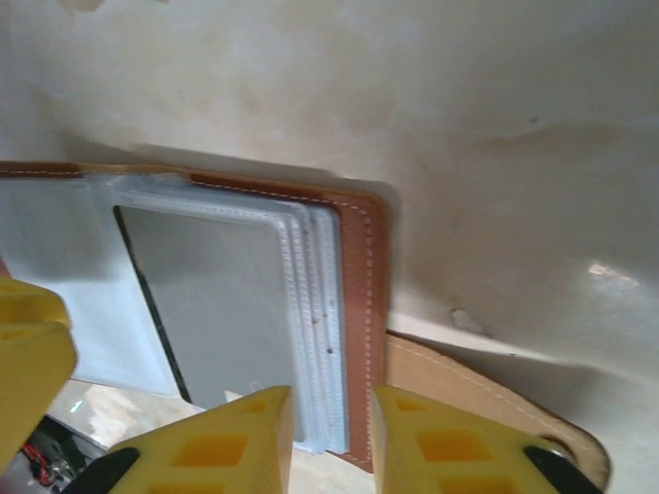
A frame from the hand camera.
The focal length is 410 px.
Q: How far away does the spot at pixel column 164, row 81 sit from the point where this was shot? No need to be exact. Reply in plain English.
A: Its depth is about 11 centimeters.
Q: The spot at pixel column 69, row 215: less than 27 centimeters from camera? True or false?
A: True.
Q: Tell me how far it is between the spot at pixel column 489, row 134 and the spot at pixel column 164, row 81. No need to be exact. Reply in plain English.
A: The distance is about 8 centimeters.
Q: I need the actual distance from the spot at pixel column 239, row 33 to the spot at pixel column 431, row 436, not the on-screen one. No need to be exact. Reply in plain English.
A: Just about 9 centimeters.
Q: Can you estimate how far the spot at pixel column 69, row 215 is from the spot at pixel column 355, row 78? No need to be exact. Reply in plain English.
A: It's about 10 centimeters.
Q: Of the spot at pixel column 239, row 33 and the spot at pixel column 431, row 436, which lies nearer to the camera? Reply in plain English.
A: The closer one is the spot at pixel column 431, row 436.
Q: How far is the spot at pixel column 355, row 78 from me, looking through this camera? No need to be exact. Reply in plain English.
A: It's 8 centimeters away.
